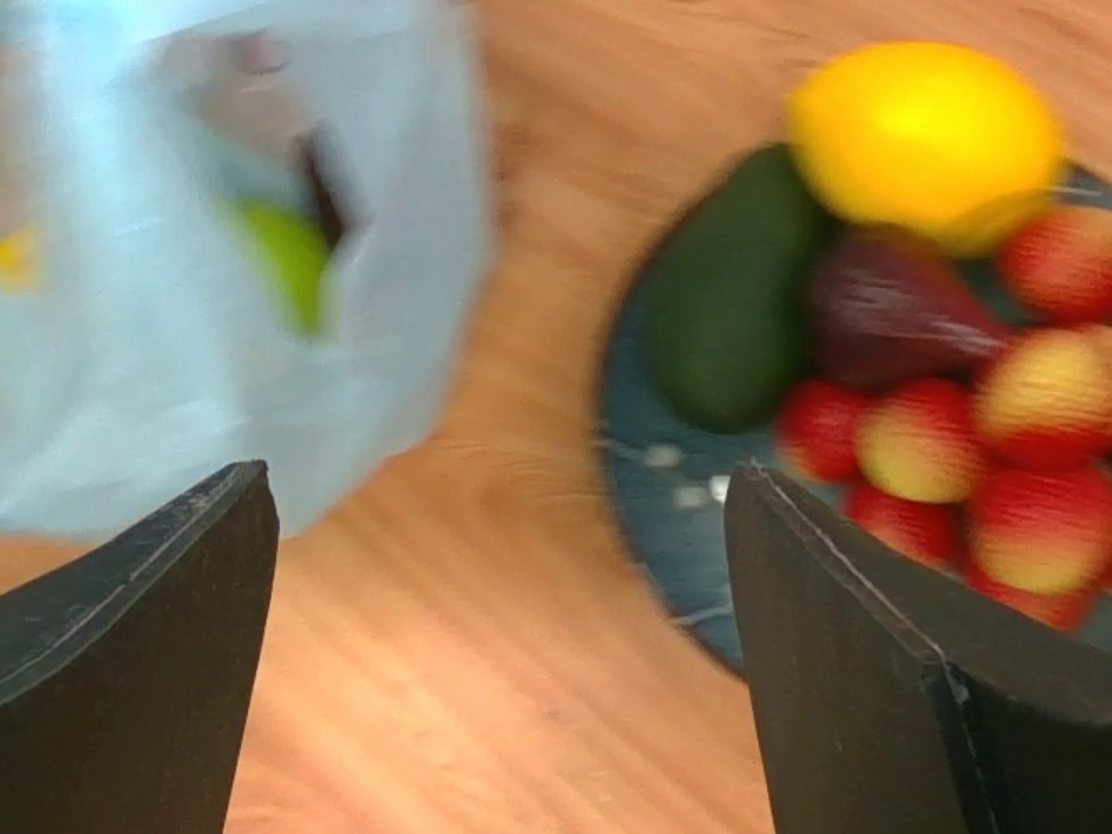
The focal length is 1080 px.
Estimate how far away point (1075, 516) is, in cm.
28.5
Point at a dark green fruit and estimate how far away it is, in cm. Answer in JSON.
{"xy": [727, 287], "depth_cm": 34.9}
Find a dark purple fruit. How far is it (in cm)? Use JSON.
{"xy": [903, 307], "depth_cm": 31.5}
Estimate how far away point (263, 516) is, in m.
0.147
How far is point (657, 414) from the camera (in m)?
0.378
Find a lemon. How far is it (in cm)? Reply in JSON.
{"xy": [923, 139], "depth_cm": 33.2}
